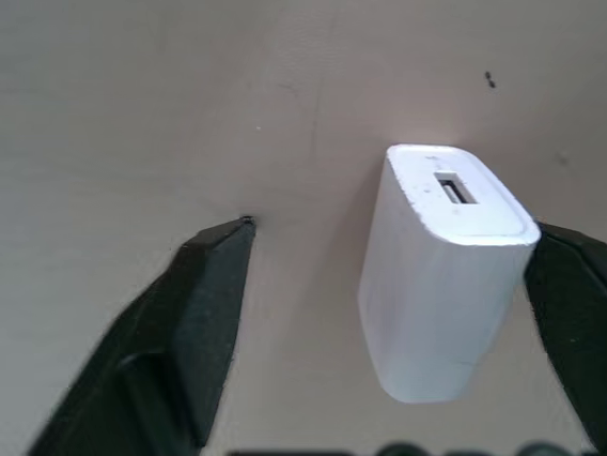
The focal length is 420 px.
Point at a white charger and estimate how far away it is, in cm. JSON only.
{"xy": [450, 274], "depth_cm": 7.9}
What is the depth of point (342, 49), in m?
0.092
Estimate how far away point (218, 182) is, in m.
0.104
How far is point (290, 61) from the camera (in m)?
0.092
